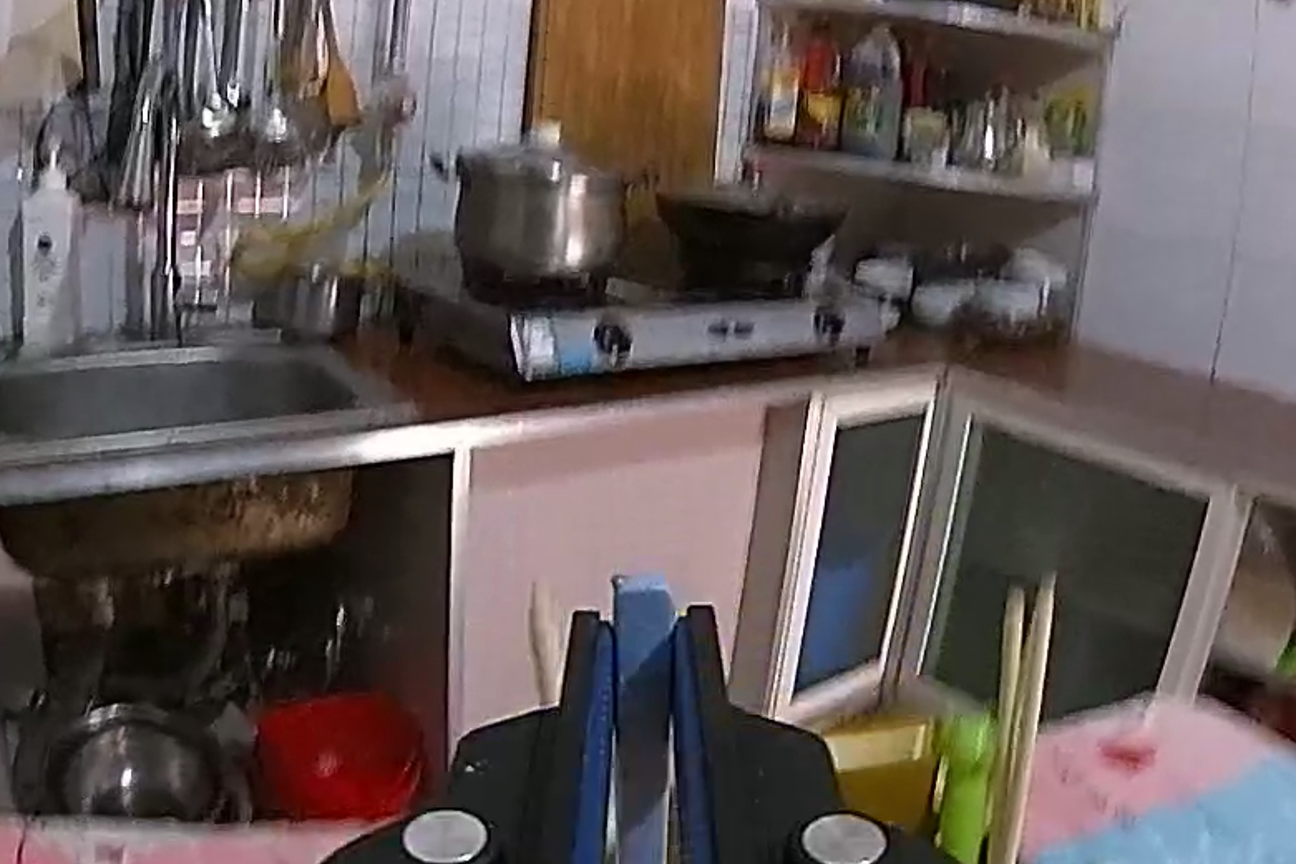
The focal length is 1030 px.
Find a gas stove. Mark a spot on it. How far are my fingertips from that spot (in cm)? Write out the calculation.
Where the fingertips would meet: pixel (636, 658), depth ≈ 13.1 cm
Gas stove: pixel (616, 327), depth ≈ 131.6 cm
Ahead = object depth − fingertip depth = 131.6 − 13.1 = 118.5 cm
Right of the fingertips ≈ -2.8 cm
Down from the fingertips ≈ -11.6 cm
Distance = √(ahead² + right² + down²) = √(118.5² + (-2.8)² + (-11.6)²) = 119.1 cm
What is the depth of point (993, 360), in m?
1.766
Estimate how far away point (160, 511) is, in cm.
100.1
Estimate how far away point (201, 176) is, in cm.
132.5
